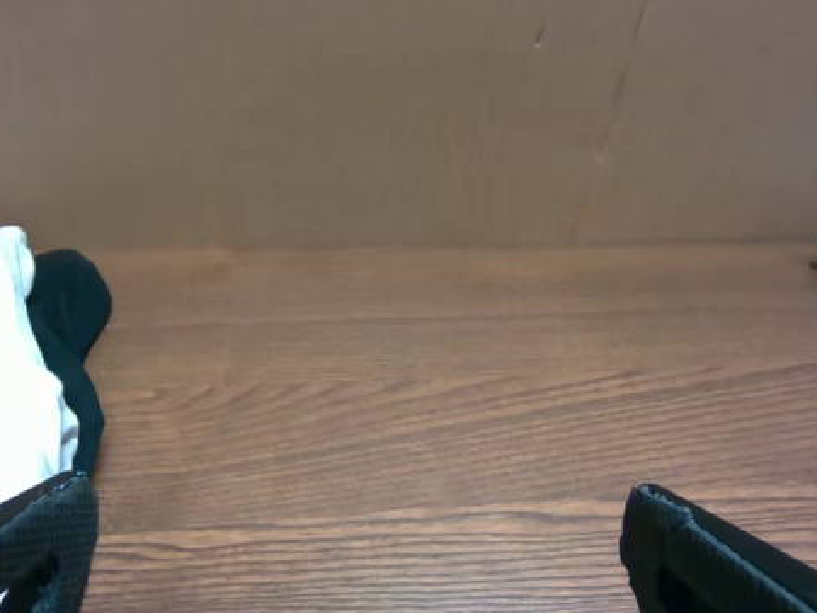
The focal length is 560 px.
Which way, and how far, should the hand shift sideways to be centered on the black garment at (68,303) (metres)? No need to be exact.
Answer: 0.24 metres left, approximately.
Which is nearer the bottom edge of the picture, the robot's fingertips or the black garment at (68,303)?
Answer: The robot's fingertips are nearer the bottom of the picture than the black garment at (68,303).
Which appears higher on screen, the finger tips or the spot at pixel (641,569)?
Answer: In the image, the finger tips appear higher than the spot at pixel (641,569).
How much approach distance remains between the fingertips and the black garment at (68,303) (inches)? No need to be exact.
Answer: 13 inches more.
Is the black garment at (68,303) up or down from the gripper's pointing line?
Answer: It's down in the gripper's frame.
